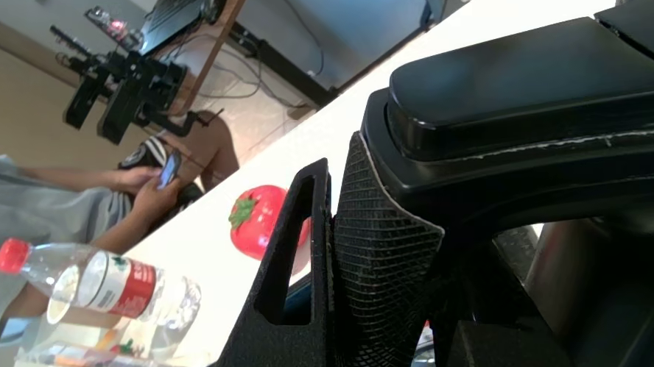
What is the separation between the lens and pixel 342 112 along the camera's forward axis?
0.51 m

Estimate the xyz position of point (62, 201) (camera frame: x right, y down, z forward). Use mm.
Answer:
(-607, 43, 1103)

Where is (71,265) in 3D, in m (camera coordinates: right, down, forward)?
(-0.260, 0.084, 0.487)

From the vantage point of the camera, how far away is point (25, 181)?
43.62 inches

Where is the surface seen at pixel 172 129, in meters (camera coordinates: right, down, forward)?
(-0.367, -0.129, 1.151)

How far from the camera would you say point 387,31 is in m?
1.84

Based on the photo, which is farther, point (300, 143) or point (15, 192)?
point (15, 192)

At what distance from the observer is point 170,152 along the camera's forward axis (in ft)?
4.15

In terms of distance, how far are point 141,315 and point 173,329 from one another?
5.6cm

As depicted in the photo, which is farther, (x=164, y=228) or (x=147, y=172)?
(x=147, y=172)

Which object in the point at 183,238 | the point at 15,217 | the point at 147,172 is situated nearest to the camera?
the point at 183,238

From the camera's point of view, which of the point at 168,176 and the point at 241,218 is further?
the point at 168,176

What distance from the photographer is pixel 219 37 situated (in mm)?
1064

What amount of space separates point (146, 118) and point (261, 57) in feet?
1.36

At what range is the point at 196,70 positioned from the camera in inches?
42.29

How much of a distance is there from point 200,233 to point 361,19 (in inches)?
54.29

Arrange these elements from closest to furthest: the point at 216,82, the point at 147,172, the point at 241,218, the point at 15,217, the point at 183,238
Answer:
the point at 241,218 → the point at 183,238 → the point at 15,217 → the point at 147,172 → the point at 216,82

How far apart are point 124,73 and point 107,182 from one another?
32.3 cm

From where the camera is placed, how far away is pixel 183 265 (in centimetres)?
62.5

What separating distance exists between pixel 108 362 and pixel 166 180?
2.252ft

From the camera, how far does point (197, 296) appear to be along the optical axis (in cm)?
57.1

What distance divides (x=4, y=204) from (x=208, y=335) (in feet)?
2.43

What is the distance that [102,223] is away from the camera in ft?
3.66
